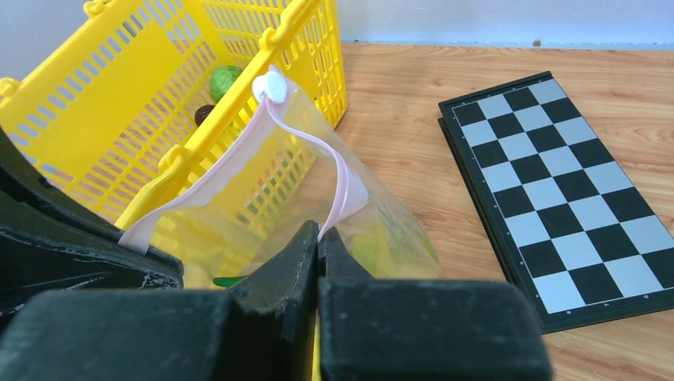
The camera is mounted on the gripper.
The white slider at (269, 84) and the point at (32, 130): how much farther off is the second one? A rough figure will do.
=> 0.26 m
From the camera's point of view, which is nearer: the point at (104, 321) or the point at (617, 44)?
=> the point at (104, 321)
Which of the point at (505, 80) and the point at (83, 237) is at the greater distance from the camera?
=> the point at (505, 80)
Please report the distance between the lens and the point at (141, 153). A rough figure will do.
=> 0.56 m
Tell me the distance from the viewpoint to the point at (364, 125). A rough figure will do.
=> 0.55 m
